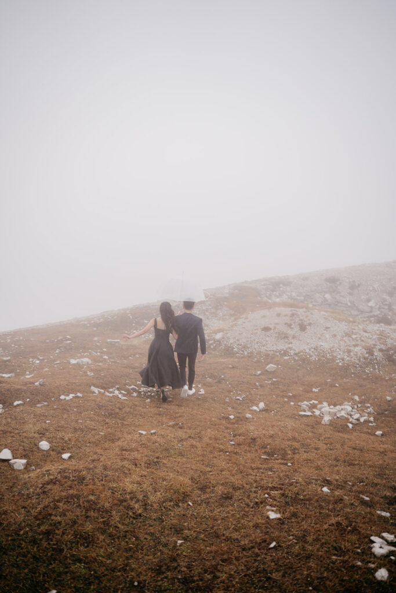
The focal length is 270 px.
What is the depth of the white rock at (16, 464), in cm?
533.2
